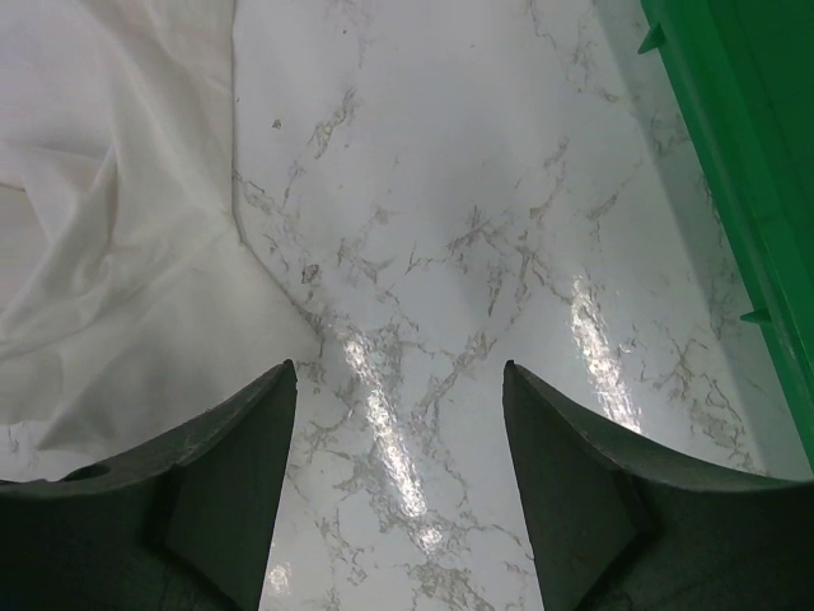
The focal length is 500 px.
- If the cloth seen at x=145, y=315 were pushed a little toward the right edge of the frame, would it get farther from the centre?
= no
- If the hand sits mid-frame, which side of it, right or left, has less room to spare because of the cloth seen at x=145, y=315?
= left
